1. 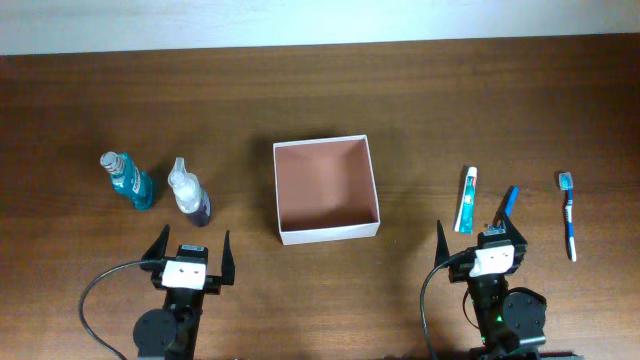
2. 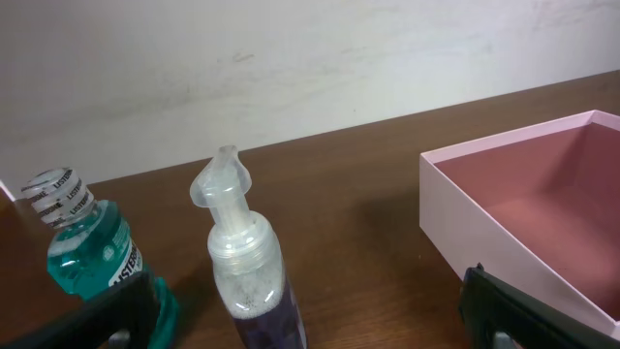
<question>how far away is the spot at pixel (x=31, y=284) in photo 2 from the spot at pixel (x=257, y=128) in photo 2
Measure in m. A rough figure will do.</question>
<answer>around 0.41 metres</answer>
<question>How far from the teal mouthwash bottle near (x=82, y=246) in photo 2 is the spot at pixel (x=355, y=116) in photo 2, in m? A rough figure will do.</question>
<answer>around 0.51 metres</answer>
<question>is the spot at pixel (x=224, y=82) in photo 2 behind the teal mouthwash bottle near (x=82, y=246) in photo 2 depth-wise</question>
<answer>yes</answer>
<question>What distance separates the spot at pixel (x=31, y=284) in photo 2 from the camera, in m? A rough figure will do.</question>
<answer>around 0.39 metres</answer>
